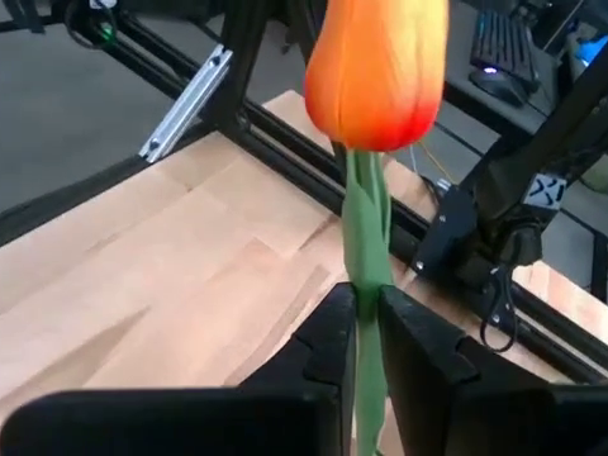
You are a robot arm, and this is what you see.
The nearer to the camera, of the bloom @ (374, 63) and the spot at pixel (18, 58), is the bloom @ (374, 63).
The nearer to the camera, of the spot at pixel (3, 346) and the spot at pixel (574, 207), is the spot at pixel (3, 346).
The nearer to the camera, of the spot at pixel (62, 321) and the spot at pixel (255, 127), is the spot at pixel (62, 321).
